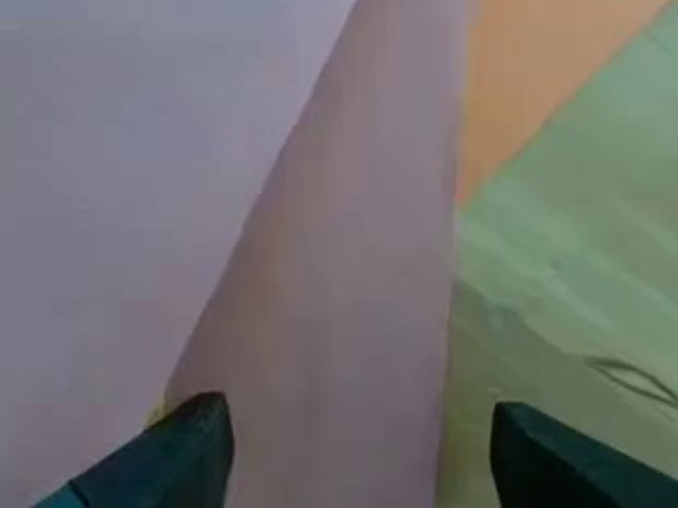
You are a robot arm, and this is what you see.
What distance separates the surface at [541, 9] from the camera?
114 mm, roughly.
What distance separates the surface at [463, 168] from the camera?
112 mm, roughly.
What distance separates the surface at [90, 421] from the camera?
104 mm, roughly.
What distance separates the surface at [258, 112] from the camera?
108 mm, roughly.
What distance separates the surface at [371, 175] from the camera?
111 mm, roughly.
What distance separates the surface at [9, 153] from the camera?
101 mm, roughly.
